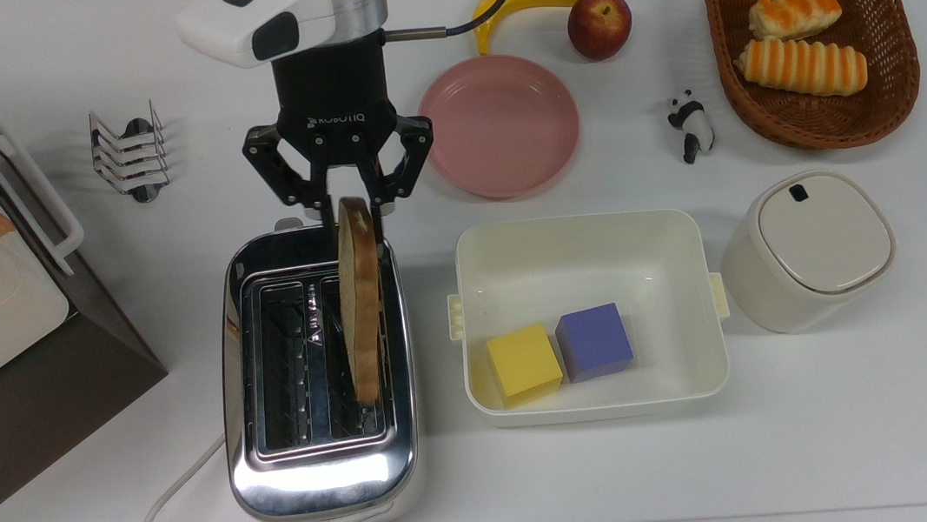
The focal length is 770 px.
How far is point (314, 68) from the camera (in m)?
0.493
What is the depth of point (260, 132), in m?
0.557
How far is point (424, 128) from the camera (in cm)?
56.1
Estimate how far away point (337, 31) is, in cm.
47.6
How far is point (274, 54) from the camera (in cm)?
45.4
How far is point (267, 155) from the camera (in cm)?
55.4
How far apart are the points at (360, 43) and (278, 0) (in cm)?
7.1
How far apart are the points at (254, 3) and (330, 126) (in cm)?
11.7
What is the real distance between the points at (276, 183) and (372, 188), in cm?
6.9
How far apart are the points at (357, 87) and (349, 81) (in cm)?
0.7
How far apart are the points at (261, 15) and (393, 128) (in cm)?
13.7
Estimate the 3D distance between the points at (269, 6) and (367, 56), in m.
0.077
